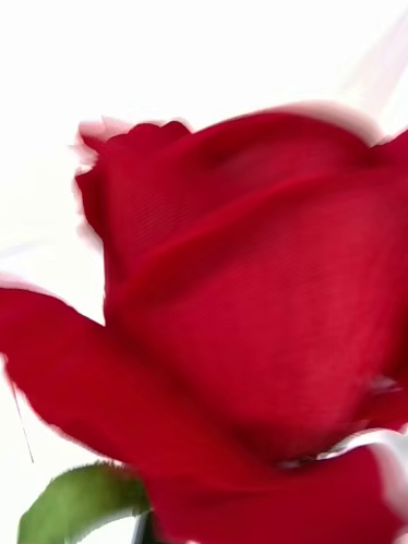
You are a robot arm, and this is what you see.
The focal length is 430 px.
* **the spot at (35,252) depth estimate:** 8.1 inches.
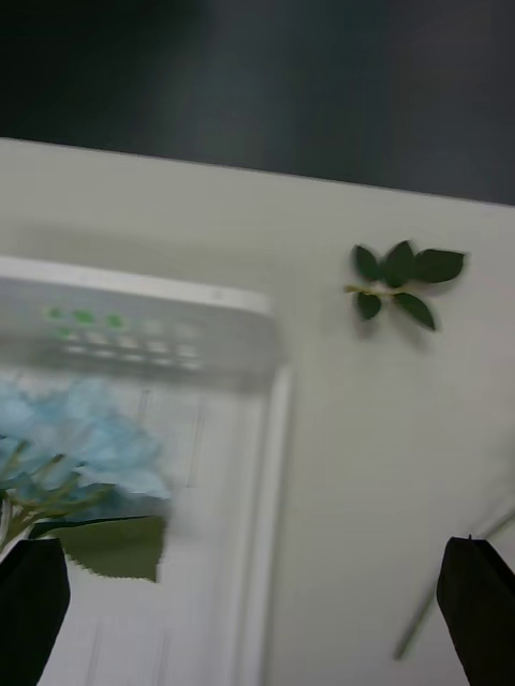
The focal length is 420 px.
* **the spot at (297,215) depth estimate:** 17.3 inches.
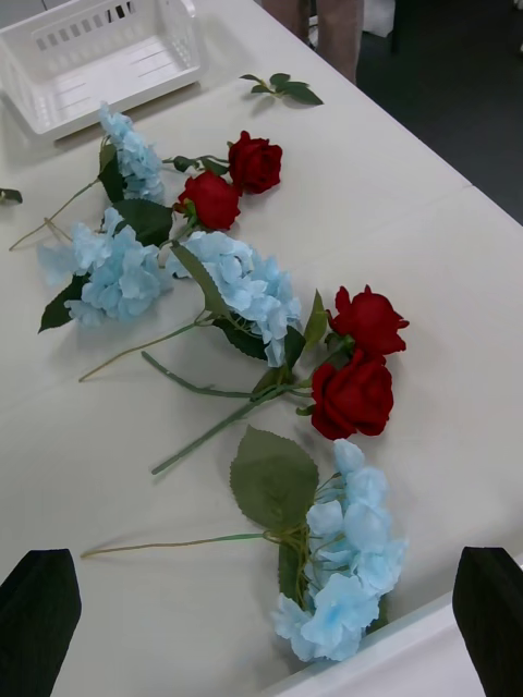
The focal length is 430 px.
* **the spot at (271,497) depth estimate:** 16.8 inches.
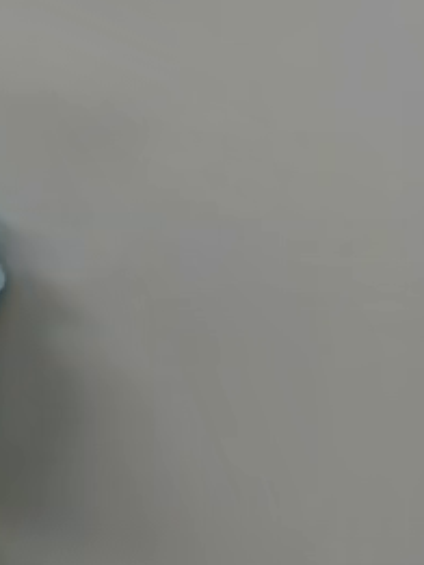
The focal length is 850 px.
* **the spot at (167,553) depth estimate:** 14.5 inches.
